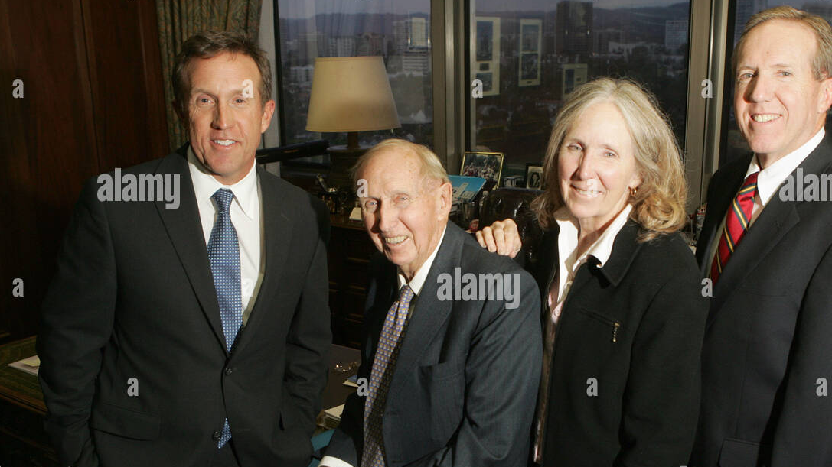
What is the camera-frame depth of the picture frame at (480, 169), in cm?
468.4
